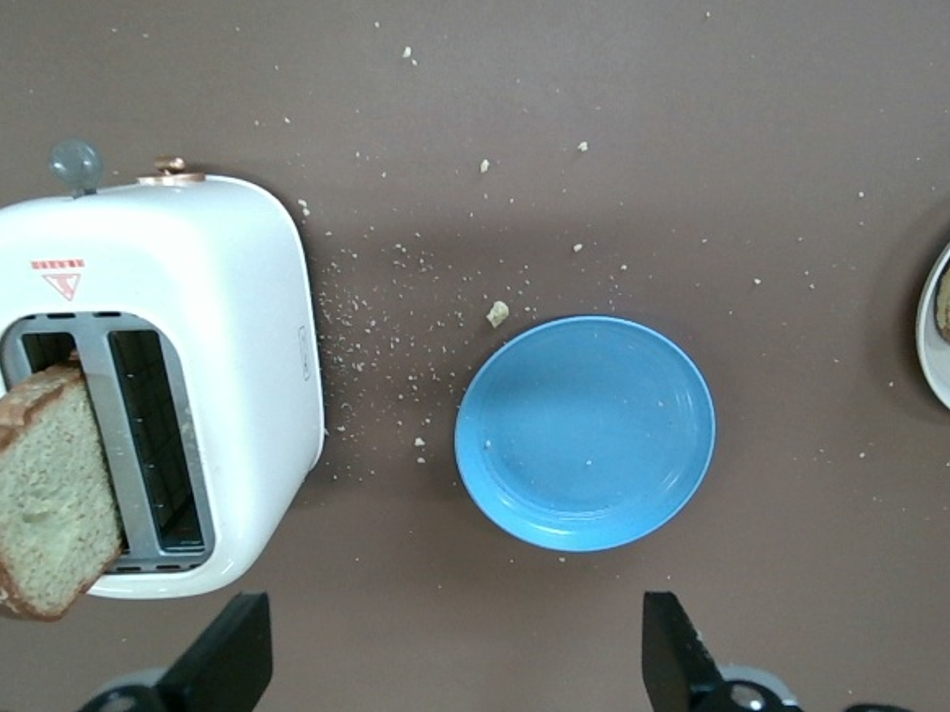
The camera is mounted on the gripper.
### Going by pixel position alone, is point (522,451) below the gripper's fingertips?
No.

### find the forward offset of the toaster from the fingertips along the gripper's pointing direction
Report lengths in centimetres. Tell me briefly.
Around 13.9 cm to go.

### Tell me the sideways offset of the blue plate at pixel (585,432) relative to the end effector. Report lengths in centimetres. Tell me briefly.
Probably 7.8 cm right.

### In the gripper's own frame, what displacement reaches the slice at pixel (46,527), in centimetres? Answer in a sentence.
Shift 20.2 cm left, 2.4 cm down and 12.7 cm forward.

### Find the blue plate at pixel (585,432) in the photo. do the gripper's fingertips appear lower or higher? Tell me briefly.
The gripper's fingertips are lower in the photo.

